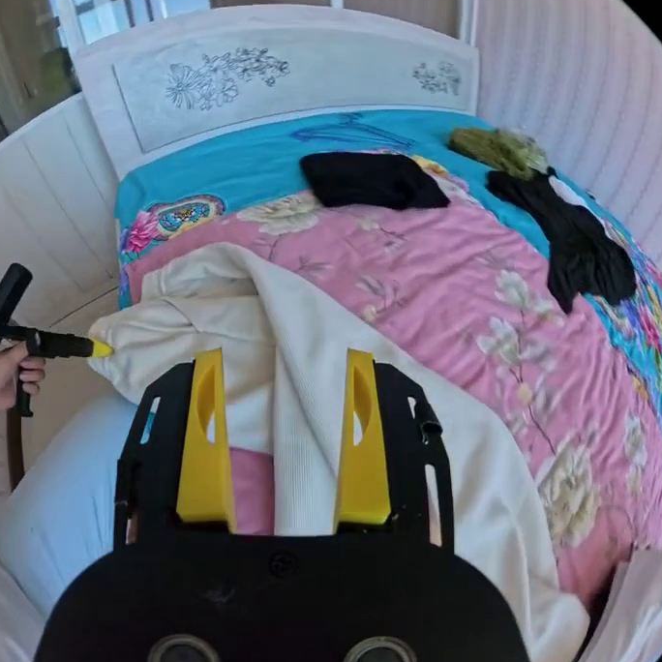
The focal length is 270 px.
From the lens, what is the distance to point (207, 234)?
0.470m

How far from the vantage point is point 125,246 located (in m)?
0.474

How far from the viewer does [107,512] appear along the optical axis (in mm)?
212

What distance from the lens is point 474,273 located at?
1.557ft

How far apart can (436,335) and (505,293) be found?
7.93 inches

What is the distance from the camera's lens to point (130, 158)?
611 millimetres

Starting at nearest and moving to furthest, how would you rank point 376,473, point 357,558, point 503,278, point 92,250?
point 357,558
point 376,473
point 503,278
point 92,250

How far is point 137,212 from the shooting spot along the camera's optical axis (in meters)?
0.535

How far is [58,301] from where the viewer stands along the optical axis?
2.827ft

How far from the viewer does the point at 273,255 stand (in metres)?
0.442

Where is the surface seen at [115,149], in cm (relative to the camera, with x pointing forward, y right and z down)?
(56.3, -63.0, -58.8)

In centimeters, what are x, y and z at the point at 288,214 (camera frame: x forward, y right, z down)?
(52.0, -7.9, -23.6)

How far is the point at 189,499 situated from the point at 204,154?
938mm

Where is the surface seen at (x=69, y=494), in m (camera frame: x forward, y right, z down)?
(0.193, -0.320, 0.201)

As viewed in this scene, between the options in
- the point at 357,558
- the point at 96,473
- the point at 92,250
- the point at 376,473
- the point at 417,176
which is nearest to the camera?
the point at 357,558

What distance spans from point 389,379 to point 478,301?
1.371 feet

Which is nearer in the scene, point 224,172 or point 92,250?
point 224,172

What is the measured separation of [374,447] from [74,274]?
140.8cm

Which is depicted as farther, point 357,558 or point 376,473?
point 376,473

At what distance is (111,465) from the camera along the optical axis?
0.815 feet

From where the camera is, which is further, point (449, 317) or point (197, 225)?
point (197, 225)

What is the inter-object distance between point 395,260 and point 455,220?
23.0cm

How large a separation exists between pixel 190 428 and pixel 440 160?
1.002 m
